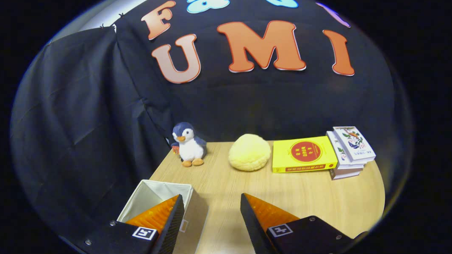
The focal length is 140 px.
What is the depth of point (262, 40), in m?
0.433
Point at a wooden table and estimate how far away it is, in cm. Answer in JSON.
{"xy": [309, 194], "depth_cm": 35.7}
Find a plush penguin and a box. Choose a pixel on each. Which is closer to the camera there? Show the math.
Plush penguin: at (189, 145), depth: about 62.6 cm
Box: at (151, 194), depth: about 42.8 cm
Depths: 42.8 < 62.6
Closer: box
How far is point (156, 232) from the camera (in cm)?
6.8
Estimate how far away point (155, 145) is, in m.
1.052
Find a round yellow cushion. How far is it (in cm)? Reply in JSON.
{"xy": [250, 152], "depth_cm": 49.2}
